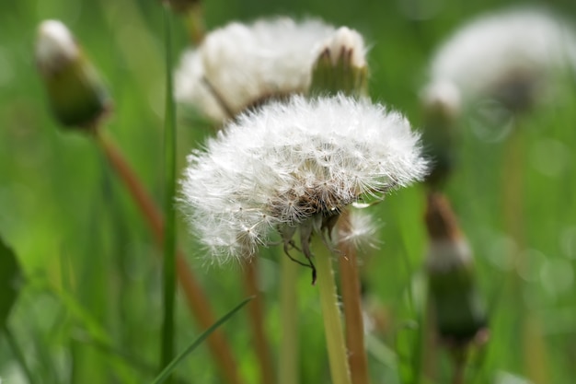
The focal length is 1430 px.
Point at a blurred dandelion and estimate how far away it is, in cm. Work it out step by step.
Pixel: (259, 64)
Opposite edges: (177, 87), (359, 34)
Size in pixels = √((359 - 177)² + (87 - 34)²) = 190 px
True size ≈ 4.2 cm
Distance from the camera = focal length × true size / size in pixels = 1430 × 4.2 / 190 = 31.6 cm
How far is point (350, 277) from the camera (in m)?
0.26
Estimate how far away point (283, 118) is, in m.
0.25
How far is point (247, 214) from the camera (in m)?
0.25
